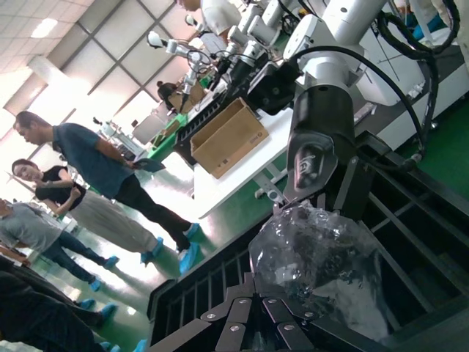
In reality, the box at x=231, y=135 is 299 millimetres wide.
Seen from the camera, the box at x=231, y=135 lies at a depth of 1175 millimetres.
